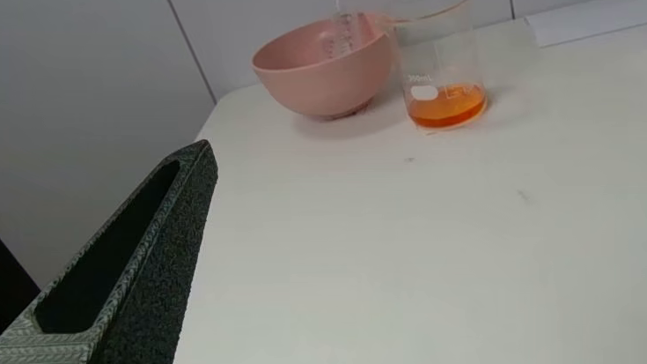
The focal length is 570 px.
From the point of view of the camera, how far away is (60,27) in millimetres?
751

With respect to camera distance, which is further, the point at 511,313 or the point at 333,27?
the point at 333,27

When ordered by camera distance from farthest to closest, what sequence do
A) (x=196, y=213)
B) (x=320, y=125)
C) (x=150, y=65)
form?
(x=150, y=65) → (x=320, y=125) → (x=196, y=213)

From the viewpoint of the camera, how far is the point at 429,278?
35.0cm

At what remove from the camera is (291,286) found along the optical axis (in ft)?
1.273

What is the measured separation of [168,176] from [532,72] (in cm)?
47.8

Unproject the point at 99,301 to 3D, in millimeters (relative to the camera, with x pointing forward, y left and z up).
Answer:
(86, 32, -17)

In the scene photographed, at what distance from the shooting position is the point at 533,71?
52.0cm

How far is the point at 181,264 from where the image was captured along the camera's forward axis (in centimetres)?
10.6

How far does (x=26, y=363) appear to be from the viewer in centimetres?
7.4

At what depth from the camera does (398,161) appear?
0.469m

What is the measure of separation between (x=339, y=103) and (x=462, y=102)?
0.128 meters

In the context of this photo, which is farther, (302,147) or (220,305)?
(302,147)

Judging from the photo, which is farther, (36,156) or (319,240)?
(36,156)

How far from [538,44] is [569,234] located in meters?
0.295

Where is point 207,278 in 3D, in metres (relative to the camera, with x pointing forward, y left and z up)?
(0.426, 0.082, -0.070)

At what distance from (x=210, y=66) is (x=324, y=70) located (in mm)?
286

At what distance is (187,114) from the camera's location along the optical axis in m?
0.804

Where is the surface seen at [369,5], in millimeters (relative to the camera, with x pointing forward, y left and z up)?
(690, -58, 216)

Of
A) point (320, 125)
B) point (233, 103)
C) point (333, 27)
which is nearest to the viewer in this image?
point (320, 125)

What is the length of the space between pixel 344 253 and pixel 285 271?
0.043 metres

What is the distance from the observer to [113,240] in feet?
0.312

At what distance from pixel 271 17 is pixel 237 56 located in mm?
72
